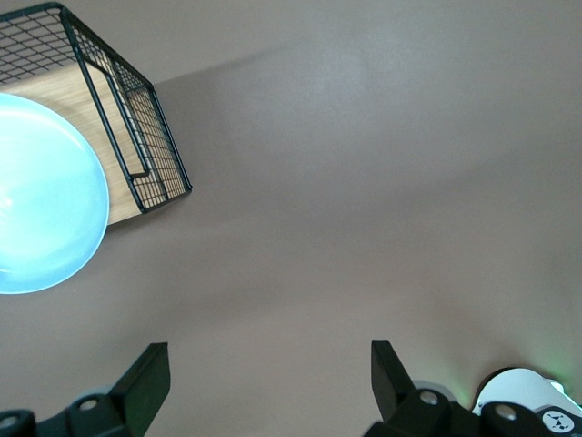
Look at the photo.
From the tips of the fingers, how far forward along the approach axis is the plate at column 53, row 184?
roughly 18.0cm
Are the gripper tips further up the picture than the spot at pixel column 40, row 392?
yep
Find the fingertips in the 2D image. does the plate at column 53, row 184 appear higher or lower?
higher
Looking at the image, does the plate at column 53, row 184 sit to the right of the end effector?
nope
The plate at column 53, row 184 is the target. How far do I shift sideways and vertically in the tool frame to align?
21.6cm left and 7.4cm up
